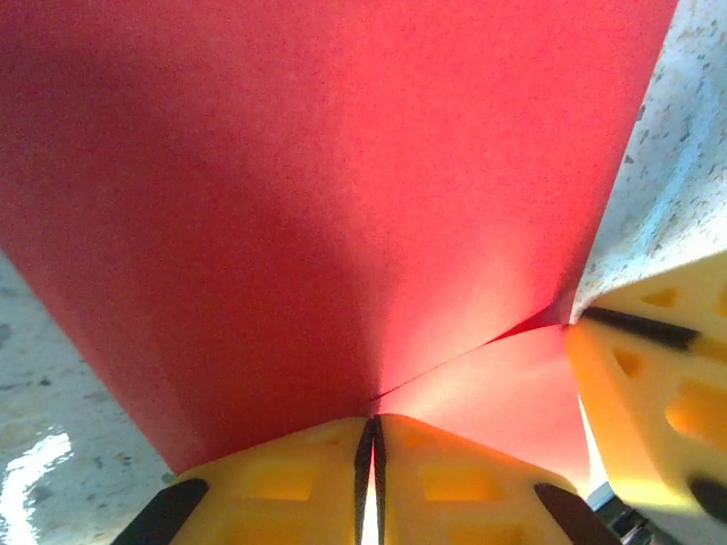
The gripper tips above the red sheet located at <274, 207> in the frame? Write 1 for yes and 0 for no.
0
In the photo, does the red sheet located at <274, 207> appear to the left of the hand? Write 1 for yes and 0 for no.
1
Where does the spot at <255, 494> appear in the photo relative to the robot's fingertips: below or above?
below
